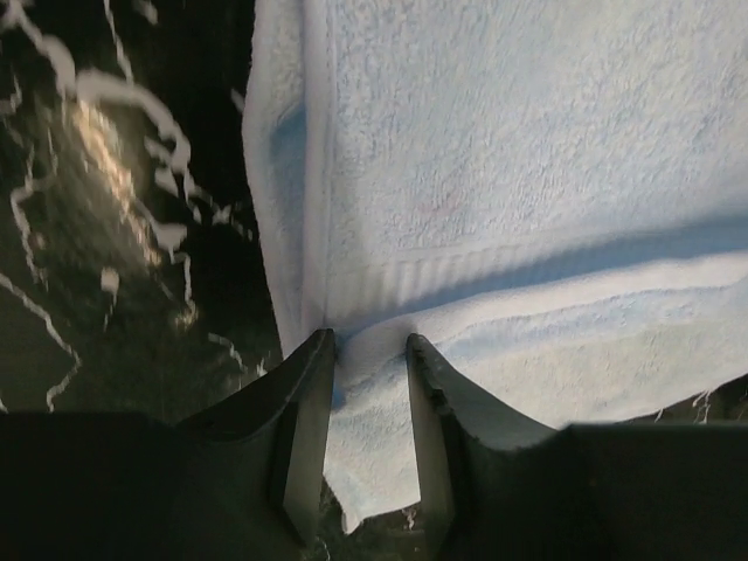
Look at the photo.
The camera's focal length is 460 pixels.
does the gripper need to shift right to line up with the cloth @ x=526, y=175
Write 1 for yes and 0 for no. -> 1
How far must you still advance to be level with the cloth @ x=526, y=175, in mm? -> 39
